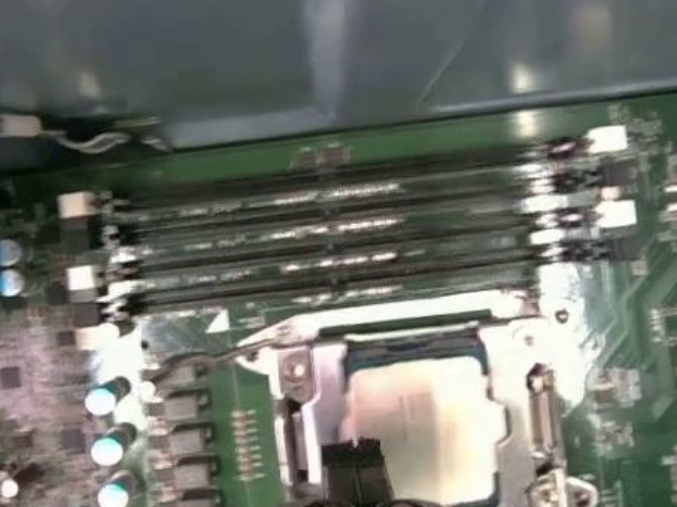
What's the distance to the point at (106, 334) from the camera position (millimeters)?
The camera is 171 millimeters from the point at (106, 334).

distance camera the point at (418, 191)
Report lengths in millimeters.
178 millimeters or so.

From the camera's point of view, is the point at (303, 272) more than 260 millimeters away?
Nope.

